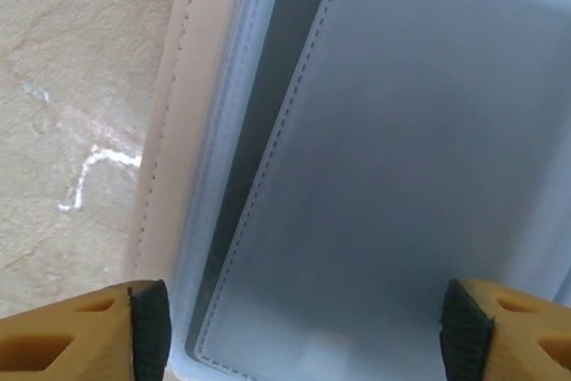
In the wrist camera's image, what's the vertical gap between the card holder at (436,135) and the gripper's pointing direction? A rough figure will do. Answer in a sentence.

The gripper's vertical error to the card holder at (436,135), expressed in its own frame, is 1 inch up.

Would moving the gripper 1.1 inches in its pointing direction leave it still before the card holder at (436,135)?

nope

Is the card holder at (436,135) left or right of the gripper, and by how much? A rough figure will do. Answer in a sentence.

The left/right gap between the gripper fingers and the card holder at (436,135) measures 1 inch to the right.

